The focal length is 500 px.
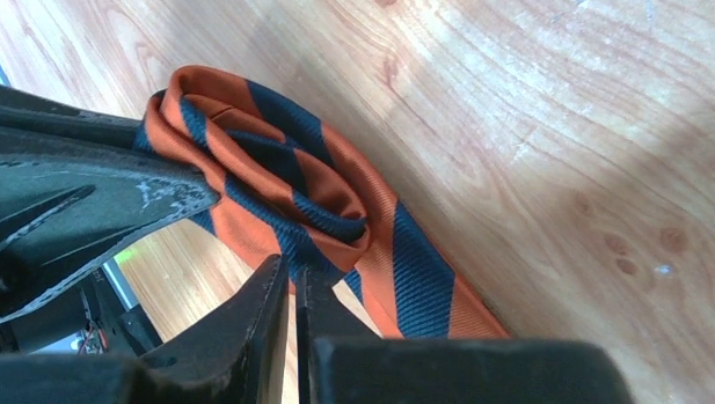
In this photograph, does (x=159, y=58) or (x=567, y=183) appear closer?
(x=567, y=183)

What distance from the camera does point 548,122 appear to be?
4.63 inches

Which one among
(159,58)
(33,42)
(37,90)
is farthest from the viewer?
(37,90)

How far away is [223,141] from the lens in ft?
0.446

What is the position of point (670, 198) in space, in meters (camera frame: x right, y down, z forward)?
(0.063, -0.001, 0.107)

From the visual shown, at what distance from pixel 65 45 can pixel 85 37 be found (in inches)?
1.28

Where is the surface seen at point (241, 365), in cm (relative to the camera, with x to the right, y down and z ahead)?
(-1.7, 2.4, 7.2)

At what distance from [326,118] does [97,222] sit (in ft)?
0.260

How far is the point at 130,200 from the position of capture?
144mm

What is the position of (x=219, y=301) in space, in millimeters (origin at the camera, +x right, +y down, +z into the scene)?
(-71, 51, 250)

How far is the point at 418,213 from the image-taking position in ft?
0.489

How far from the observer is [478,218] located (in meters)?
0.137

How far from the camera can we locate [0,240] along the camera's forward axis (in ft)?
0.439

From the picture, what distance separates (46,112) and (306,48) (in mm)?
80

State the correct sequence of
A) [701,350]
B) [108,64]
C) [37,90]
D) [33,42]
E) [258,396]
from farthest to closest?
[37,90]
[33,42]
[108,64]
[701,350]
[258,396]

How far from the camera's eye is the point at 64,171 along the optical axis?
13.1 centimetres

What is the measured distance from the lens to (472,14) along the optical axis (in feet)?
0.397

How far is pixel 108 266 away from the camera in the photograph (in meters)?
0.349

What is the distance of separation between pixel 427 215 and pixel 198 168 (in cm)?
6.8

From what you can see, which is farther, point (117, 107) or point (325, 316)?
point (117, 107)

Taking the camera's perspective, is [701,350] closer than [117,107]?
Yes

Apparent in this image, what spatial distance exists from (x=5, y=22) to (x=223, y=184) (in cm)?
32.3

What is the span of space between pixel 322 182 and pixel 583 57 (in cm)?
7.2
